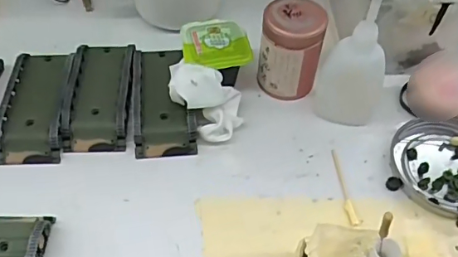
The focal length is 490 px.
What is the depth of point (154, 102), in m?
0.353
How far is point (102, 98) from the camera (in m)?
0.353
